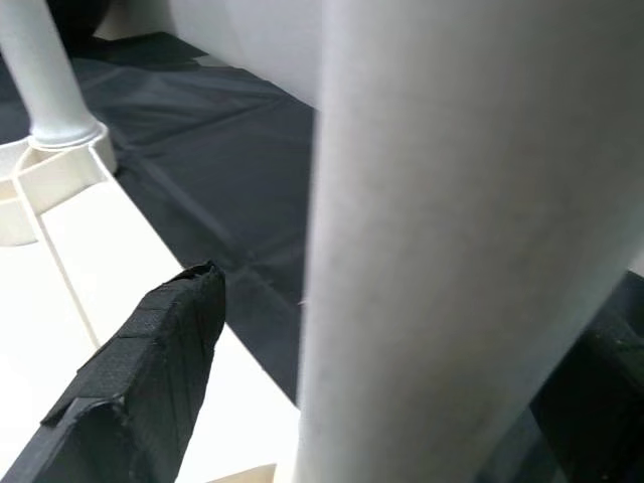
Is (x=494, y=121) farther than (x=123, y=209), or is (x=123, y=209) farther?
(x=123, y=209)

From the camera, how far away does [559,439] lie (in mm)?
74

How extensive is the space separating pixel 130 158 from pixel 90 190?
5.5 cm

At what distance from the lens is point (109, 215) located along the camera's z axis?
284 mm

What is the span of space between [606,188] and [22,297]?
0.901 feet

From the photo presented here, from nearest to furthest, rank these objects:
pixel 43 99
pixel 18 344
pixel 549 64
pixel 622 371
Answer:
pixel 549 64 < pixel 622 371 < pixel 18 344 < pixel 43 99

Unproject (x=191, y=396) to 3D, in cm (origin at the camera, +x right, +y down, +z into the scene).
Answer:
(-2.4, 3.1, 7.9)

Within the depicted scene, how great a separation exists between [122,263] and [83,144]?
0.113 m

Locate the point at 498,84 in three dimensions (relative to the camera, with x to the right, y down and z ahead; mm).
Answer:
(20, -17, 43)

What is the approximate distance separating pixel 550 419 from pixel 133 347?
2.99 inches

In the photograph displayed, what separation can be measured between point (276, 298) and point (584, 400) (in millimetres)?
155

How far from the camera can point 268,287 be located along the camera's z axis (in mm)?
216

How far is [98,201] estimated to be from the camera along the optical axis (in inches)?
11.69

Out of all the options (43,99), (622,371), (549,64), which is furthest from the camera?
(43,99)

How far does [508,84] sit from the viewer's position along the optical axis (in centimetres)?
4.3

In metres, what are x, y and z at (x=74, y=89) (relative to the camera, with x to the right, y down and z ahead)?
(-0.180, -0.110, 0.302)

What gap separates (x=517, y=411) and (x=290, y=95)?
1.336ft

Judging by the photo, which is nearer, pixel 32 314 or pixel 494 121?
pixel 494 121

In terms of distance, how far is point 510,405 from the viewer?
0.242ft

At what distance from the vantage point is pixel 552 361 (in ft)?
0.232

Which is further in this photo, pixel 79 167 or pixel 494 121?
pixel 79 167

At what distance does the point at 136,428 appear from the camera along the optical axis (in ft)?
0.199

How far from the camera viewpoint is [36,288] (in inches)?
9.26
